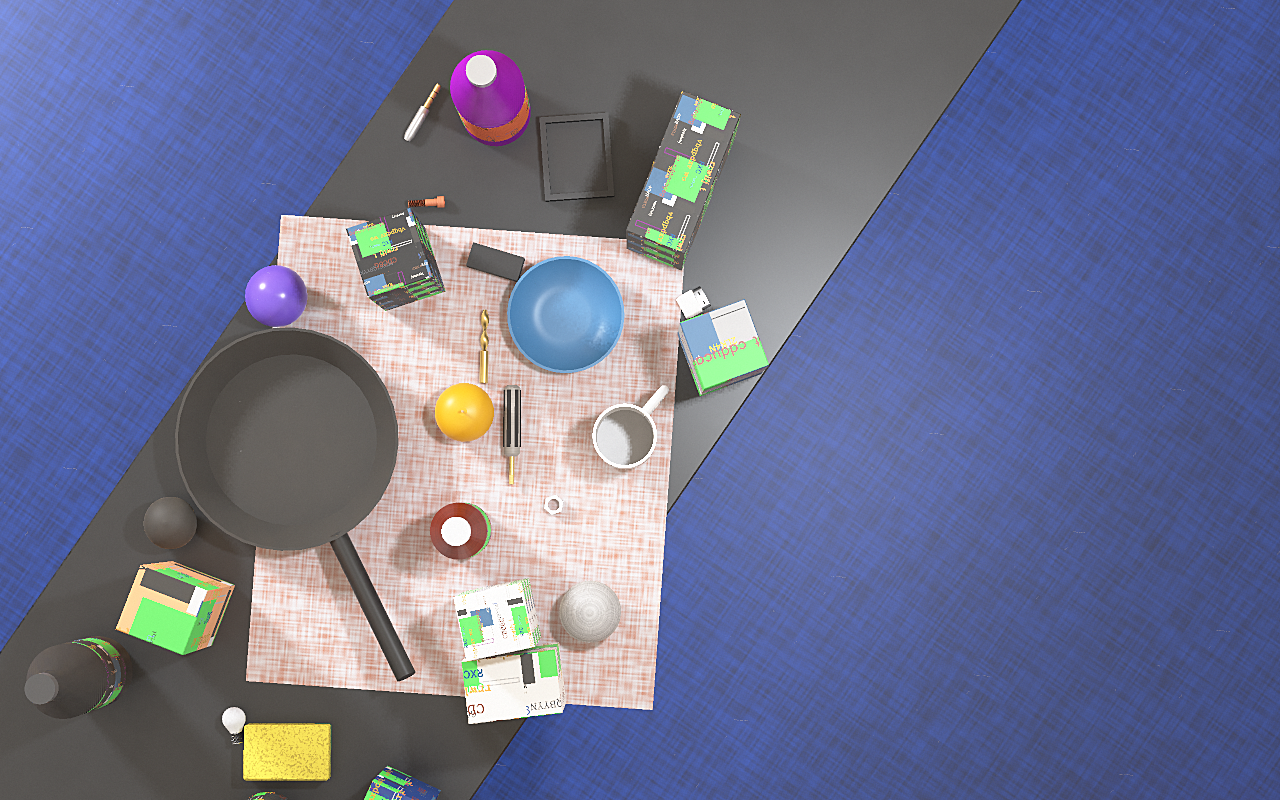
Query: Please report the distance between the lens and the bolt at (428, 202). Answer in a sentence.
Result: The distance from the camera to the bolt at (428, 202) is 3.11m.
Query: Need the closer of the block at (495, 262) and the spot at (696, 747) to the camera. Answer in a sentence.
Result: Of the spot at (696, 747) and the block at (495, 262), the one nearer the lens is the block at (495, 262).
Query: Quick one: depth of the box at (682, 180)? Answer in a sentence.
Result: Seen from the camera, the box at (682, 180) lies at a depth of 2.91m.
